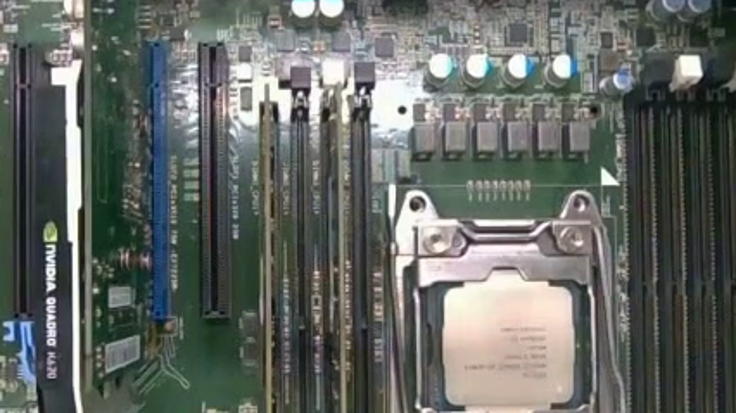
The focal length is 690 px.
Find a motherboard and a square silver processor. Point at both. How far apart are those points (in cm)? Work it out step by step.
Motherboard: pixel (349, 199), depth ≈ 22.9 cm
Square silver processor: pixel (494, 389), depth ≈ 22.3 cm
Offset across the image ≈ 7.8 cm
Depth offset = 22.9 − 22.3 = 0.6 cm
Straight-line distance = √(offset across the image² + depth offset²) = √(7.8² + 0.6²) = 7.8 cm
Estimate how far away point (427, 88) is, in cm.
23.2
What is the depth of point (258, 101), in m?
0.228
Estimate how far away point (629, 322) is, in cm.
23.2
